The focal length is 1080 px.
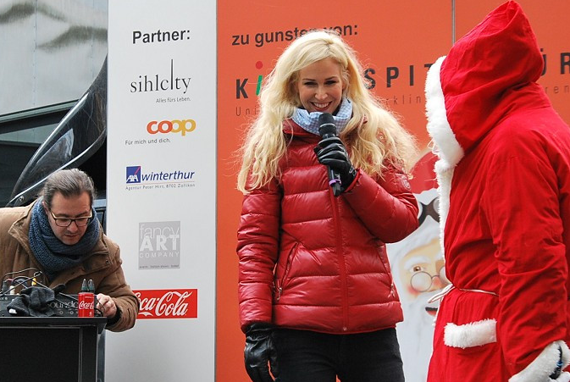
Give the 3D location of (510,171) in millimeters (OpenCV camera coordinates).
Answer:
(601, -52, 2877)

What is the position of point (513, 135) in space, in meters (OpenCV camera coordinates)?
(0.62, -0.15, 2.93)

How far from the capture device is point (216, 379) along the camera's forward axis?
18.2ft

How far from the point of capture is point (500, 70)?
309cm

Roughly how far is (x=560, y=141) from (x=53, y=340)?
2.13 metres

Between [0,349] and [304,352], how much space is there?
1206 millimetres

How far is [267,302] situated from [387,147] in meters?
0.76

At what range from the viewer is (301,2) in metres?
5.55

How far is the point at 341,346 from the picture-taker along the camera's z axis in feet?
12.4

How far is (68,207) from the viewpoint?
4943mm

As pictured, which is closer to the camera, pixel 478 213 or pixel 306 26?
pixel 478 213

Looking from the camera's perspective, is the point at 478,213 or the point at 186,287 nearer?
the point at 478,213

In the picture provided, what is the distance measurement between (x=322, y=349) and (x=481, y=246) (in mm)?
940

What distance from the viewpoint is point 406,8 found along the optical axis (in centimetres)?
535

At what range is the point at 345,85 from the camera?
4064 millimetres

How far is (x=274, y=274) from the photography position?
3.93 m

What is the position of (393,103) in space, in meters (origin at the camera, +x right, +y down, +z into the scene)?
(0.54, -0.43, 5.36)

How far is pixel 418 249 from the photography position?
5.27 m

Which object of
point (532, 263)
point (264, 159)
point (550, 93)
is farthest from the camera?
point (550, 93)

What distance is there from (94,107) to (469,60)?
3866 millimetres

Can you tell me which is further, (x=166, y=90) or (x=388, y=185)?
(x=166, y=90)

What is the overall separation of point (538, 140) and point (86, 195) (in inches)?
104

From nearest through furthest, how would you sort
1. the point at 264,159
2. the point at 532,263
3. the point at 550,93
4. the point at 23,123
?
the point at 532,263 → the point at 264,159 → the point at 550,93 → the point at 23,123
